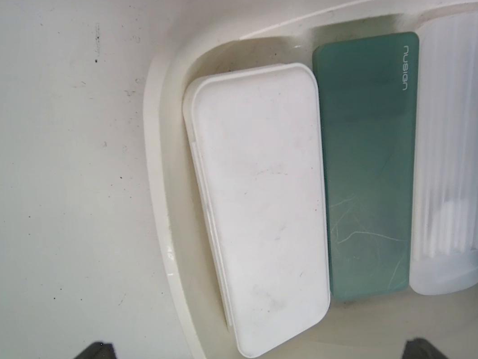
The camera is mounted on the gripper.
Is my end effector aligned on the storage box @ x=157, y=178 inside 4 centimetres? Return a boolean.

false

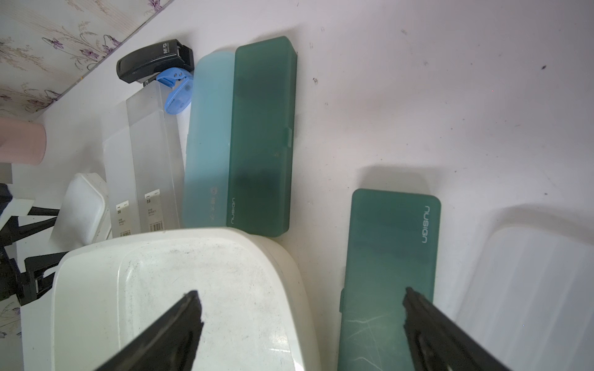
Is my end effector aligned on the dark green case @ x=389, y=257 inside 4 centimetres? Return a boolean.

false

